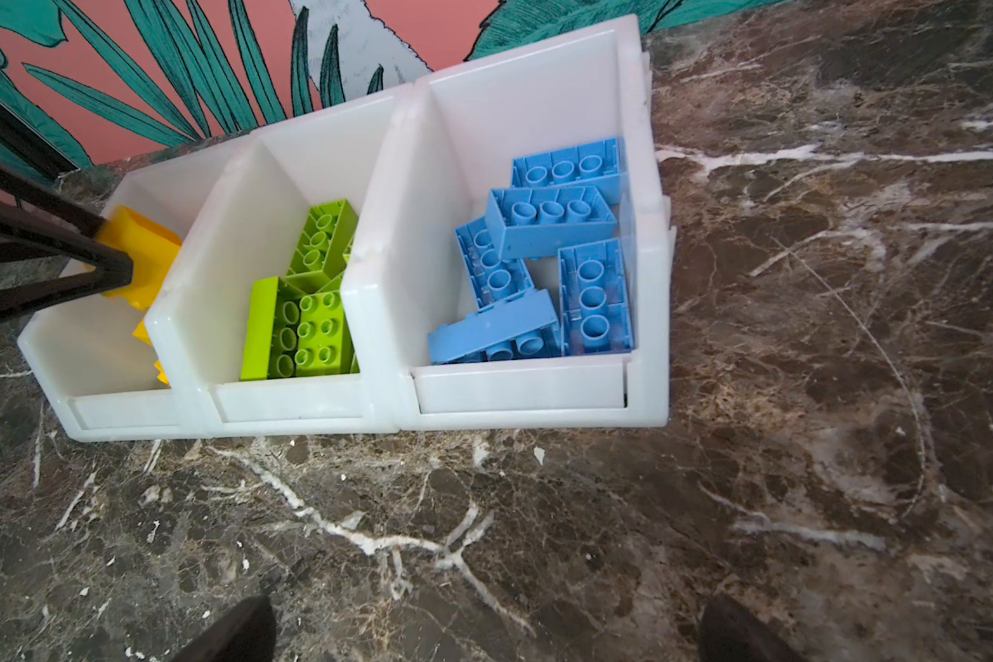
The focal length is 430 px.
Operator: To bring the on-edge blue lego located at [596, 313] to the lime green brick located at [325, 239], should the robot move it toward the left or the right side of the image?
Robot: left
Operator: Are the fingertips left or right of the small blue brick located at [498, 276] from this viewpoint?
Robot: left
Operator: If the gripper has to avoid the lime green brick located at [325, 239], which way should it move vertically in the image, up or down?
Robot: down
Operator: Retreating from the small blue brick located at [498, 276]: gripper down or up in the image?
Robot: down
